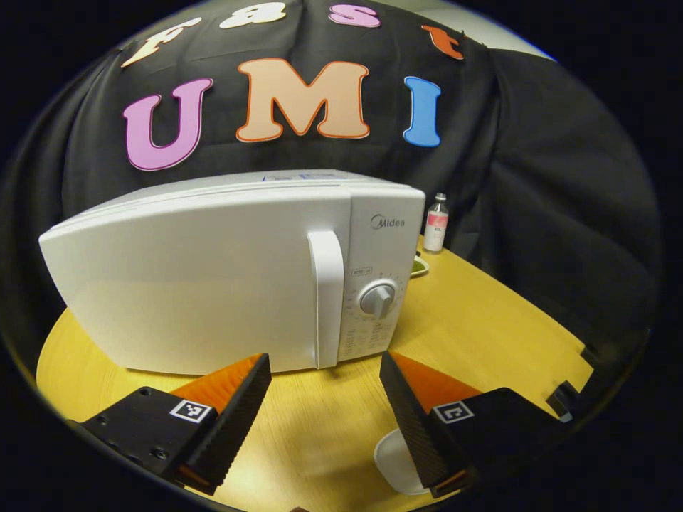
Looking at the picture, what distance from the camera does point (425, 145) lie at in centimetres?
58.7

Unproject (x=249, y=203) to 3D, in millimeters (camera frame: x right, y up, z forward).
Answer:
(-63, 42, 145)

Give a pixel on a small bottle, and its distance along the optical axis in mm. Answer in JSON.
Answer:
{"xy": [437, 222], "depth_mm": 562}

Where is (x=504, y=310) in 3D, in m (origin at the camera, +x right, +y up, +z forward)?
(0.349, -0.126, 0.377)

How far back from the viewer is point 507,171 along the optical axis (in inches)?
24.34

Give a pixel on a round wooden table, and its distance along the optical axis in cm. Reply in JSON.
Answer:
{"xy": [495, 319], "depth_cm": 35.4}

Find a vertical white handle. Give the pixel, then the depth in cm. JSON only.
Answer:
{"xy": [327, 299], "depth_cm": 17.3}

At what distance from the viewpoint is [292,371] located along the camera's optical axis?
25.7 cm

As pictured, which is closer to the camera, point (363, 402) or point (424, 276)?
point (363, 402)

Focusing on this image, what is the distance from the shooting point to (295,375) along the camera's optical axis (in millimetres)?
251

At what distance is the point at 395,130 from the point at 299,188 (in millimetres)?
547

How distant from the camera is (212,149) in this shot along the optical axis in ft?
1.47

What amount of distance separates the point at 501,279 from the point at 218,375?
1036mm

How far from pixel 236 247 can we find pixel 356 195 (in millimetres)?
101

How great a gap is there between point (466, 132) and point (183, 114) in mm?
863

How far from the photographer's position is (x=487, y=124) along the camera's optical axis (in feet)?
1.88

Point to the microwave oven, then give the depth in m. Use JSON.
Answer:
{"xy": [211, 276], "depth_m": 0.160}

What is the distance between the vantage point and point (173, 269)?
14.7 centimetres

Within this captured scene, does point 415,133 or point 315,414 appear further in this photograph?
point 415,133

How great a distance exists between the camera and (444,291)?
44.3cm

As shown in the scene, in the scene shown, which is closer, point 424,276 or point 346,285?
point 346,285
